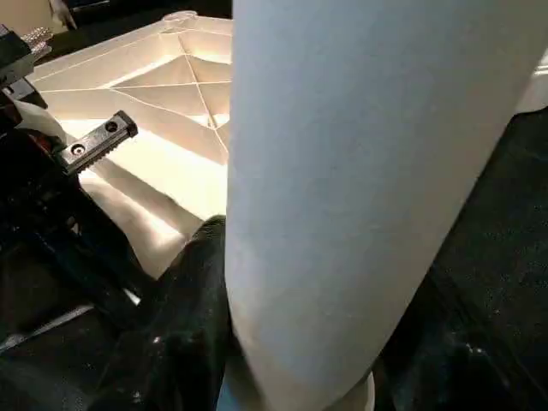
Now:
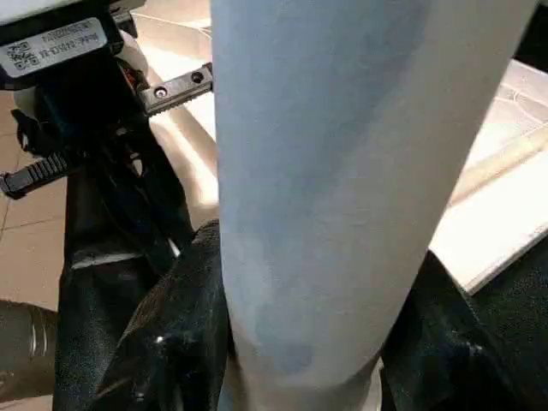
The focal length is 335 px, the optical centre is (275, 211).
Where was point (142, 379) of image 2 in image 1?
on the gripper
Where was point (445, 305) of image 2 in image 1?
on the gripper
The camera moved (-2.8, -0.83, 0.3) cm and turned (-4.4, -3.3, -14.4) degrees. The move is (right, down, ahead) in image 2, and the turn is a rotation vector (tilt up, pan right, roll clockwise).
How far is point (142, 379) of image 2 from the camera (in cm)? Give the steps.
In image 1: it moves with the camera, so can't triangulate
Depth ~ 5.4 cm
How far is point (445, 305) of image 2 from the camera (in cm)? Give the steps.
In image 1: it moves with the camera, so can't triangulate
Depth ~ 6.6 cm
